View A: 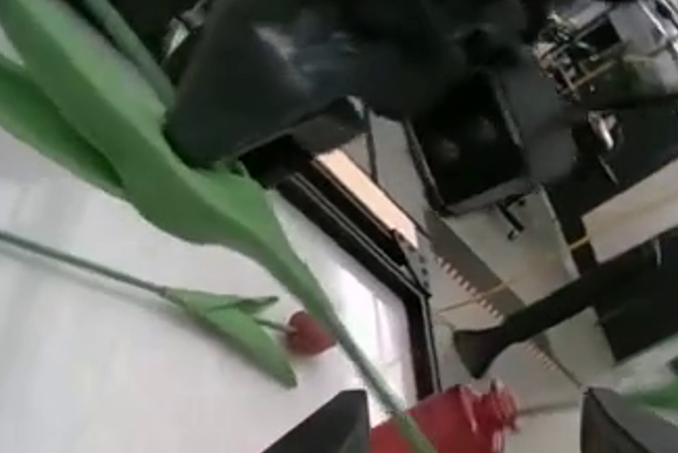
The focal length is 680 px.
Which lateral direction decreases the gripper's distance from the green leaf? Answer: Left.
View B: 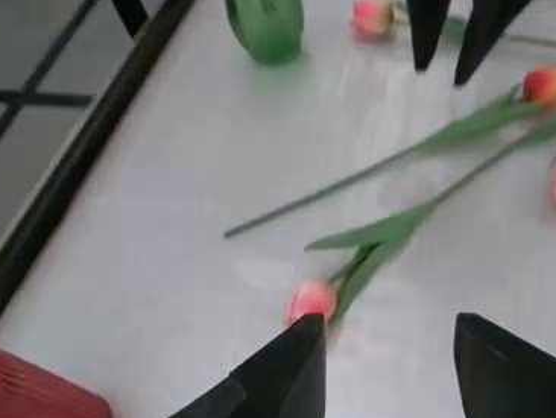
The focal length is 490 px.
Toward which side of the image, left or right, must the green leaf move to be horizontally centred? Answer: Left.
